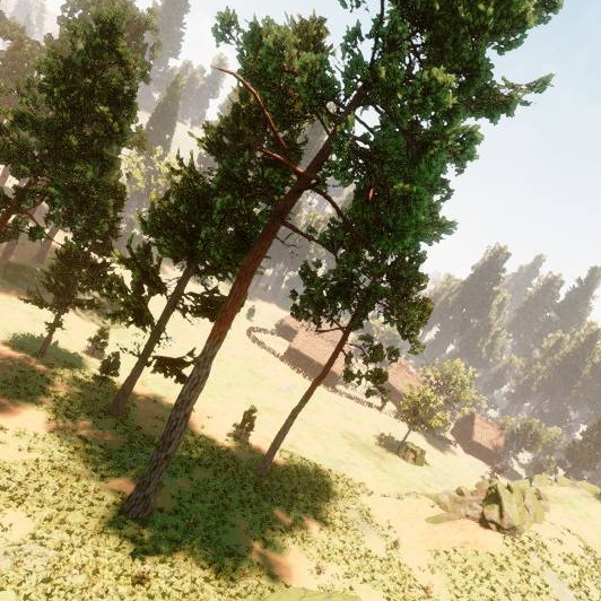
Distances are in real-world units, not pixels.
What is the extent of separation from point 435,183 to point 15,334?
37.4 meters

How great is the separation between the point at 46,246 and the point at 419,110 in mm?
54914

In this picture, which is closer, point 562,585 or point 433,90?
point 433,90

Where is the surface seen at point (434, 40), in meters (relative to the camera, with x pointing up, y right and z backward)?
(12.12, 6.31, -16.92)

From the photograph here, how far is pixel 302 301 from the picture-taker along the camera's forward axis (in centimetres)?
2668

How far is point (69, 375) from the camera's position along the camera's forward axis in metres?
32.2

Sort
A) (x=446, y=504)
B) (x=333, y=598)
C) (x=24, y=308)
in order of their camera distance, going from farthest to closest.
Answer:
1. (x=24, y=308)
2. (x=446, y=504)
3. (x=333, y=598)

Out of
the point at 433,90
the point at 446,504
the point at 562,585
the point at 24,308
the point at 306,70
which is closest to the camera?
the point at 433,90

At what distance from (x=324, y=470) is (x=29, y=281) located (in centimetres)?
4054

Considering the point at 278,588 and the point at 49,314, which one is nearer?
the point at 278,588

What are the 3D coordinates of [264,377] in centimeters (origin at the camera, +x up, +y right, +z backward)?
(-1204, -529, -5585)

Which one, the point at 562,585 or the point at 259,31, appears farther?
the point at 562,585

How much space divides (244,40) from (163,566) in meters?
27.1

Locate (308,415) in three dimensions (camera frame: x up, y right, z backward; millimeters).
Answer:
(-16826, 1397, -52209)

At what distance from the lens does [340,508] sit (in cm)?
2908

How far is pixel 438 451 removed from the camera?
65.4m

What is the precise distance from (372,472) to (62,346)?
34.5 metres

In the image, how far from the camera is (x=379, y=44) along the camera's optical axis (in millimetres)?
15764

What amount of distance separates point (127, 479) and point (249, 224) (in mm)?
20167

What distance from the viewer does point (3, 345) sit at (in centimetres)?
3141

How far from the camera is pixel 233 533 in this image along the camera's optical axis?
70.7 feet

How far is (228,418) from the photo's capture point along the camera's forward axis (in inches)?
1531

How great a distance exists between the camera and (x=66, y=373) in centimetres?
3226
